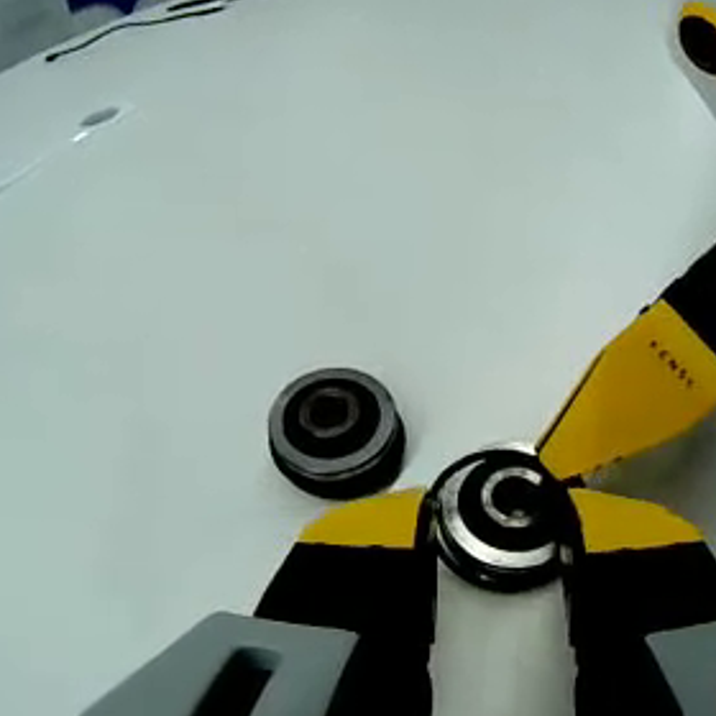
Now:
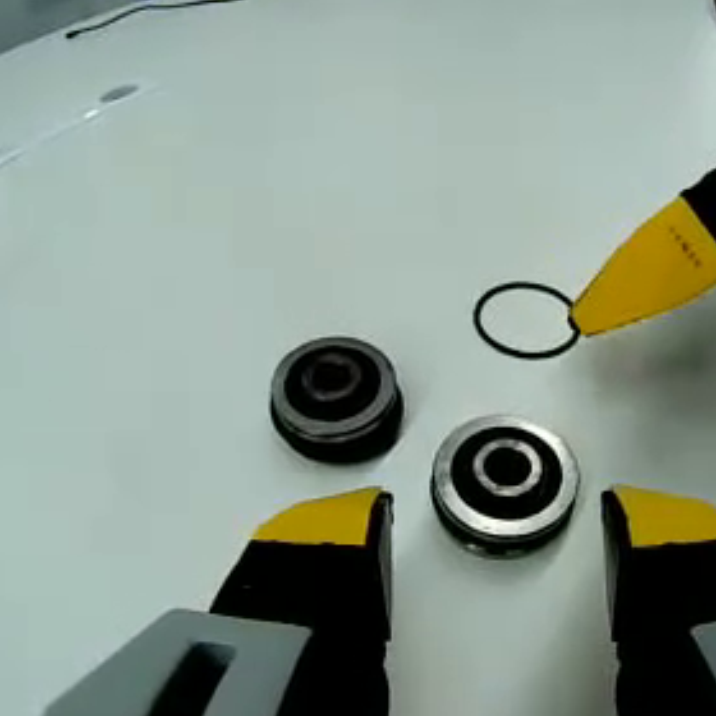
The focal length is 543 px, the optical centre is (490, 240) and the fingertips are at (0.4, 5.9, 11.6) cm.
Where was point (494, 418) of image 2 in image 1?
[501, 446]
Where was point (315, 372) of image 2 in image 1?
[313, 407]
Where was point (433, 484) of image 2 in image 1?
[441, 517]
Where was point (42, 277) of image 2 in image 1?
[32, 317]
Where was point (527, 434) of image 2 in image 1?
[534, 462]
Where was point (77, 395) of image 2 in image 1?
[74, 438]
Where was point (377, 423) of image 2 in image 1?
[378, 458]
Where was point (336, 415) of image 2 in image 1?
[335, 452]
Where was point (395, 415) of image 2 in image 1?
[397, 449]
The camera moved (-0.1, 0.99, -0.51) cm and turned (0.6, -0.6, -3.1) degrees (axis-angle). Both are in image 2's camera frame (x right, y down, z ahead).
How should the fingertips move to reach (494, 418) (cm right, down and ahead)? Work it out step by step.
In image 1: (501, 446)
Lens distortion: too large to triangulate
Depth by eye ≈ 15.9 cm
Right of the camera ≈ 0.1 cm
Down from the camera ≈ 5.4 cm
Offset = (right, down, depth) - fingertips = (0.1, 5.4, 15.9) - (0.4, 5.9, 11.6) = (-0.3, -0.5, 4.3) cm
Between the fingers? no
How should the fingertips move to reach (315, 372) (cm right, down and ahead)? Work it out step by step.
In image 1: (313, 407)
Lens distortion: too large to triangulate
Depth by eye ≈ 16.5 cm
Right of the camera ≈ -5.6 cm
Down from the camera ≈ 4.2 cm
Offset = (right, down, depth) - fingertips = (-5.6, 4.2, 16.5) - (0.4, 5.9, 11.6) = (-6.0, -1.7, 4.9) cm
Between the fingers? no
